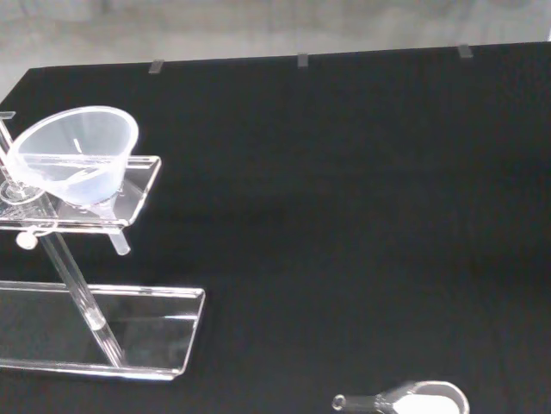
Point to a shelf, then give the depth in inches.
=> column 133, row 200, 14.8 in
